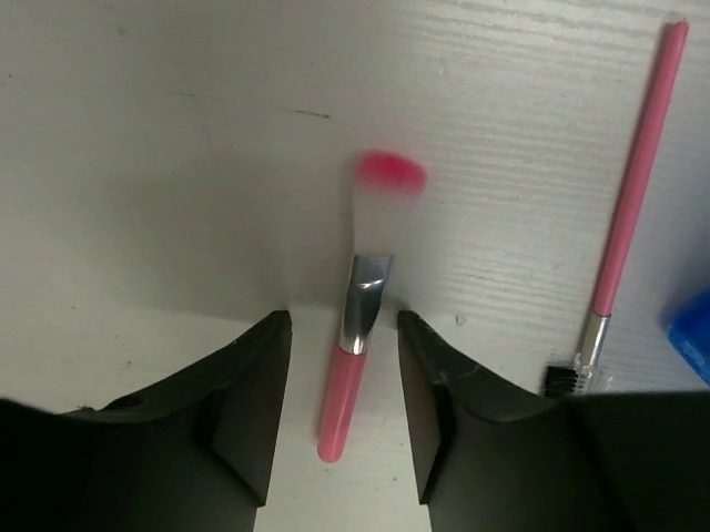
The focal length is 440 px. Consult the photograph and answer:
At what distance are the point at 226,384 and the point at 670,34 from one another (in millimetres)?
133

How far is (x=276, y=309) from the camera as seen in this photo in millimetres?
147

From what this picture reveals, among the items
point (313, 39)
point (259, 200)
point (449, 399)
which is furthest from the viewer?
point (259, 200)

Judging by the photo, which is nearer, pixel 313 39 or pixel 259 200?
pixel 313 39

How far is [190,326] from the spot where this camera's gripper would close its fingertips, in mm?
53

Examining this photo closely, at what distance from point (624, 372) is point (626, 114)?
93 millimetres

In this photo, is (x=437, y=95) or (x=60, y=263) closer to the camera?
(x=437, y=95)

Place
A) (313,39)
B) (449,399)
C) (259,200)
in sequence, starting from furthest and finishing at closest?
(259,200) > (313,39) > (449,399)

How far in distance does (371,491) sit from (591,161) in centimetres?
15.9

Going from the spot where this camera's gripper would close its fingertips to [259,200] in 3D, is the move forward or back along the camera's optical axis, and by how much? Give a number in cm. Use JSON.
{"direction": "back", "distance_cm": 2.0}

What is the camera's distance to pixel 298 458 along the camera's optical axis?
0.182 m

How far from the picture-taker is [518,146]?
0.395 ft

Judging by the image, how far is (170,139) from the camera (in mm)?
121

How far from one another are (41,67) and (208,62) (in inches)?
1.74

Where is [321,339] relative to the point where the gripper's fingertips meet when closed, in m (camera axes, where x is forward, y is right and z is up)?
(0.003, -0.007, -0.008)

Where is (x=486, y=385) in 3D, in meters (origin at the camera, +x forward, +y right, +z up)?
(0.082, 0.024, -0.021)

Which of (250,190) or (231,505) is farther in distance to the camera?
(250,190)

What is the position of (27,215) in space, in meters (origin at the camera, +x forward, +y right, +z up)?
(0.133, -0.102, 0.018)

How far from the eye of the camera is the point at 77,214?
0.132m

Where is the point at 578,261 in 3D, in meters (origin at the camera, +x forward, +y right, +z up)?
(0.137, 0.070, 0.004)

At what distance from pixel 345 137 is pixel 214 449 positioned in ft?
0.276

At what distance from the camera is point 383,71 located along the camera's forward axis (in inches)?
4.40

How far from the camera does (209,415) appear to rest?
0.076m

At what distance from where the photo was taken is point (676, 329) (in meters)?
0.143

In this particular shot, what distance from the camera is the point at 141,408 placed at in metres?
0.069

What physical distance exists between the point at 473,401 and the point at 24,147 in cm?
13.8

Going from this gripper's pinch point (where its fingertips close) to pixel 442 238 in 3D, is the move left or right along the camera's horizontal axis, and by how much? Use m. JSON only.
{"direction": "right", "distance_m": 0.032}
